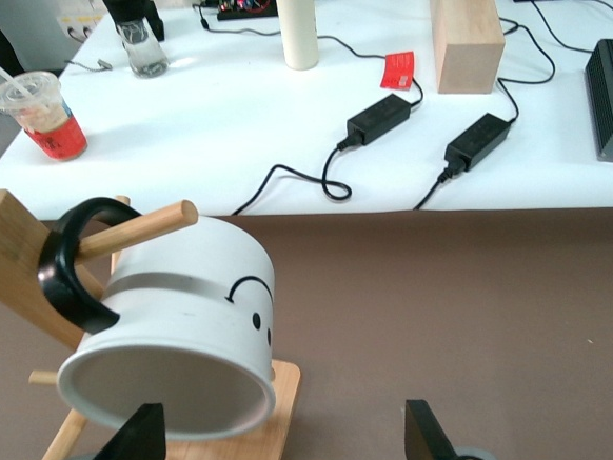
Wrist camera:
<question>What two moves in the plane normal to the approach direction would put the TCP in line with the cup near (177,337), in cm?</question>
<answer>4.2 cm left / 3.2 cm up.</answer>
